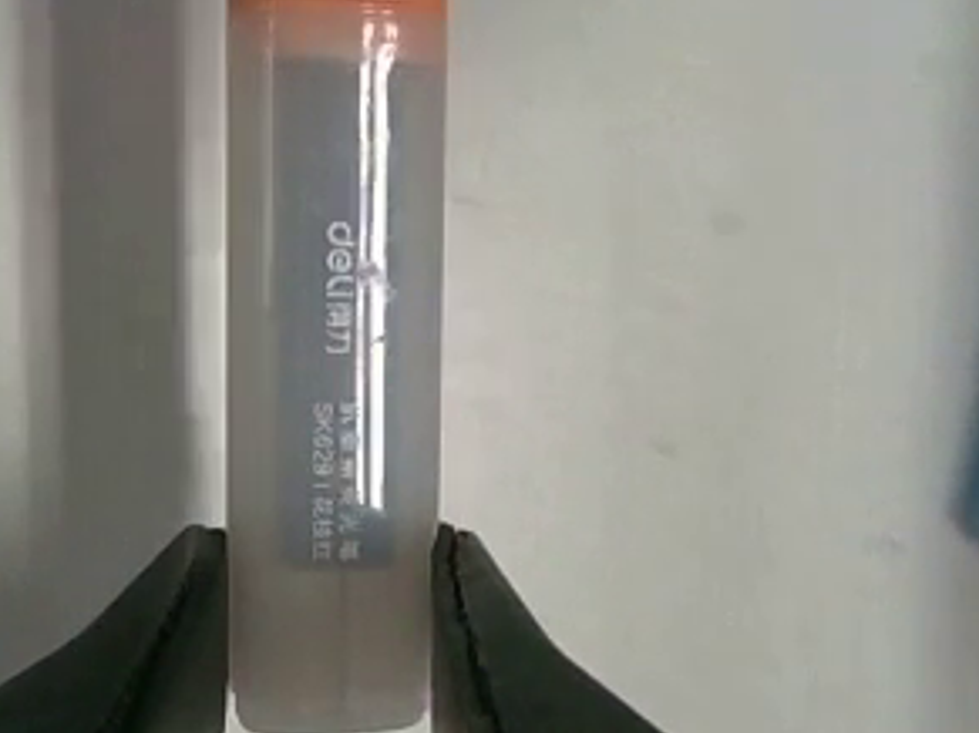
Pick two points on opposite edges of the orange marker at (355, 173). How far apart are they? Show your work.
Physical size ≈ 2.2 cm
Endpoints: (225, 172), (441, 174)
Size in the image = √((441 - 225)² + (174 - 172)²) = 216 px
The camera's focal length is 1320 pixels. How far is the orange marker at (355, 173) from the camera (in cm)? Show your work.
Depth = focal length × physical size / size in the image = 1320 × 2.2 / 216 = 13.4 cm
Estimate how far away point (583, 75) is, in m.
0.22
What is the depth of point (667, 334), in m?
0.23
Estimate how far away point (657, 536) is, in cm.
23.2
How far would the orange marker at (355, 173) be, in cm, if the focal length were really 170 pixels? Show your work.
Depth = focal length × physical size / size in the image = 170 × 2.2 / 216 = 1.7 cm
